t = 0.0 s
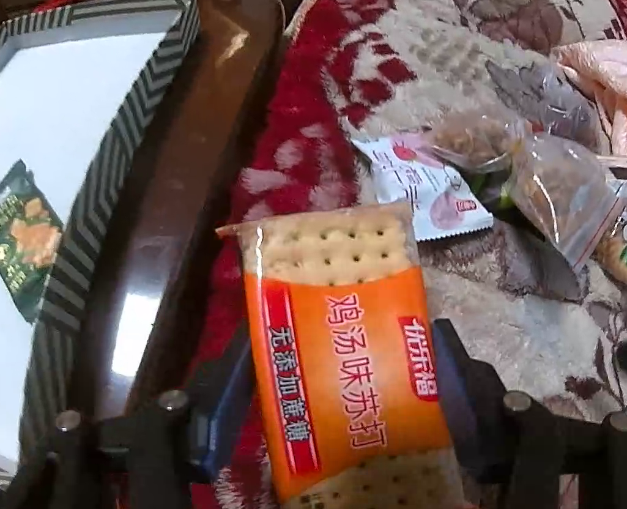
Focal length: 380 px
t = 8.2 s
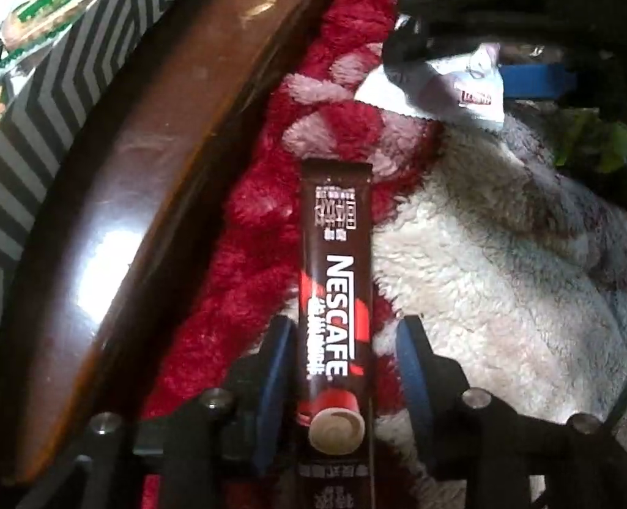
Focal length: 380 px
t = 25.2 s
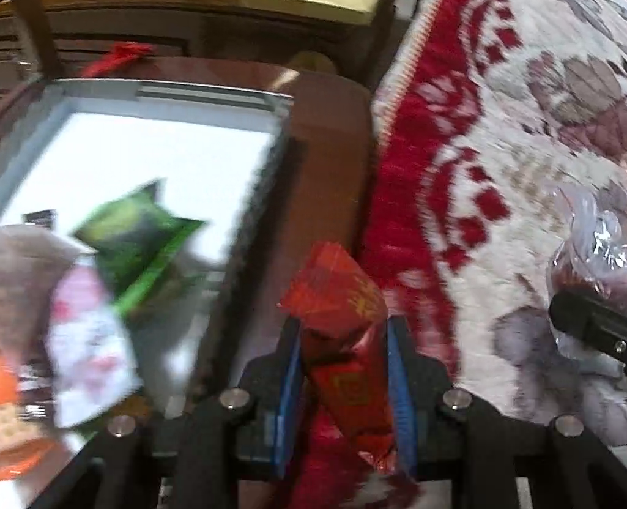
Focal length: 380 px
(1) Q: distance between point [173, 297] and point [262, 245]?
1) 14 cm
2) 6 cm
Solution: 2) 6 cm
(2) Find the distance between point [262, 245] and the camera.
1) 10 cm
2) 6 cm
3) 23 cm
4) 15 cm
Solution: 3) 23 cm
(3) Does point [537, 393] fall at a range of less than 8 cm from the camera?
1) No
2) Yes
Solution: 1) No
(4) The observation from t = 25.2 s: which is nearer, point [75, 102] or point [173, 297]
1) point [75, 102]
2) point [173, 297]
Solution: 2) point [173, 297]
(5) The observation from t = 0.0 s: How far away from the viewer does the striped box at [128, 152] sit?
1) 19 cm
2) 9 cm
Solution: 1) 19 cm
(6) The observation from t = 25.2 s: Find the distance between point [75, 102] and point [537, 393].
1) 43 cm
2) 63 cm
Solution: 1) 43 cm
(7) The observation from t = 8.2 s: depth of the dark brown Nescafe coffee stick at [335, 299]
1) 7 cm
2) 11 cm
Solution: 2) 11 cm
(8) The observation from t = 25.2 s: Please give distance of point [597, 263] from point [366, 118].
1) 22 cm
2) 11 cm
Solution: 1) 22 cm
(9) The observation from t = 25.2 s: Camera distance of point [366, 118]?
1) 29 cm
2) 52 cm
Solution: 1) 29 cm
